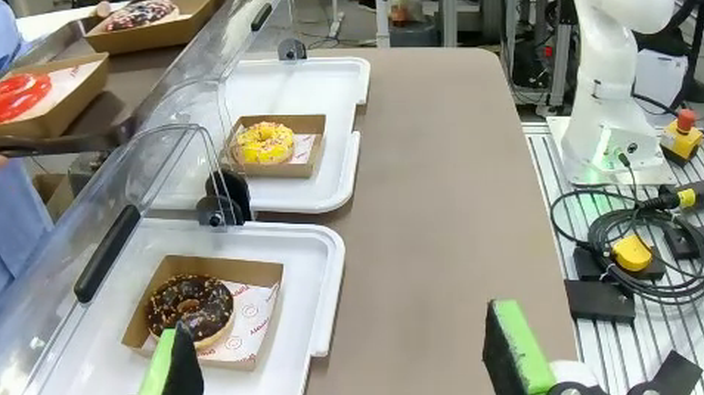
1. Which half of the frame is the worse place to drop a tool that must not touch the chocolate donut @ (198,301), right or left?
left
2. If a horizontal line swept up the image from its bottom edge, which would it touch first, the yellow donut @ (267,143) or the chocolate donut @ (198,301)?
the chocolate donut
